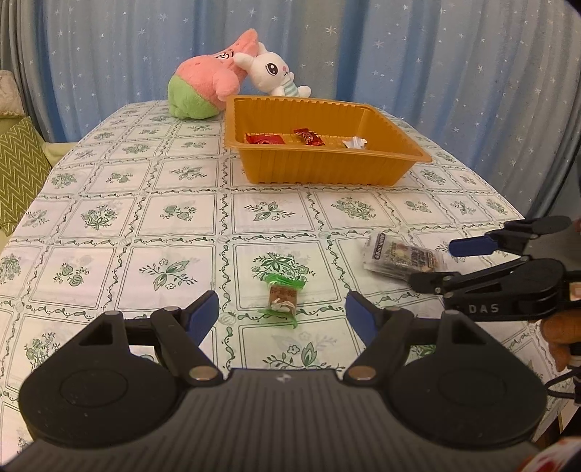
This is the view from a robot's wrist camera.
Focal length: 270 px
Q1. Between the spot at (x=328, y=21) and the pink plush at pixel (x=207, y=82), what's closest to the camera?
A1. The pink plush at pixel (x=207, y=82) is closer to the camera.

Q2. depth of the orange tray at pixel (x=320, y=169)
A2. The orange tray at pixel (x=320, y=169) sits about 32.6 centimeters away.

Q3. Depth of the table at pixel (x=109, y=218) from the viewer?
A3. The camera is 26.0 centimeters from the table at pixel (x=109, y=218).

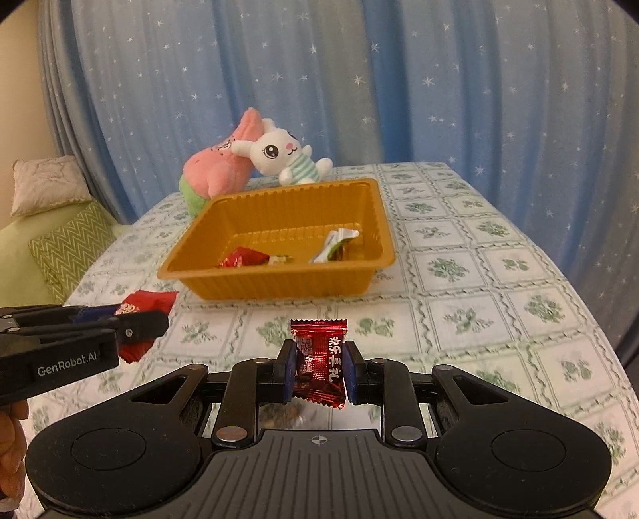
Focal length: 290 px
Q4. Between the spot at (x=115, y=145) and the spot at (x=126, y=325), what's closest to the camera?
A4. The spot at (x=126, y=325) is closer to the camera.

Q5. depth of the glossy dark red foil candy at pixel (x=322, y=359)
A5. The glossy dark red foil candy at pixel (x=322, y=359) sits about 13.8 centimeters away.

Q6. Depth of the spot at (x=459, y=252) from the viewer?
A6. The camera is 37.6 centimeters from the spot at (x=459, y=252).

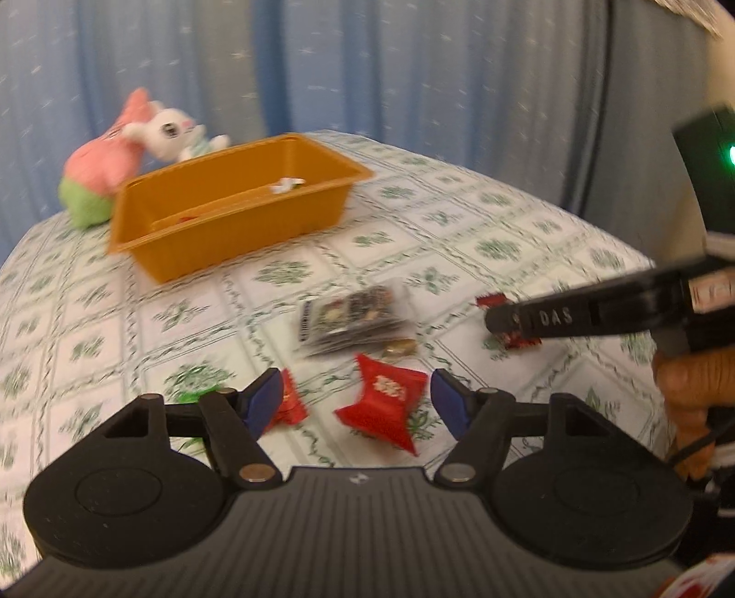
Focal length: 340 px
Q7. Between the orange tray at pixel (x=221, y=249) and the spot at (x=336, y=318), what's closest to the camera?
A7. The spot at (x=336, y=318) is closer to the camera.

Q8. depth of the bright red snack packet at pixel (x=384, y=405)
A8. The bright red snack packet at pixel (x=384, y=405) sits about 16.7 centimeters away.

Q9. Depth of the gold candy at pixel (x=398, y=350) from the viewer?
A9. The camera is 22.6 centimeters from the gold candy at pixel (x=398, y=350).

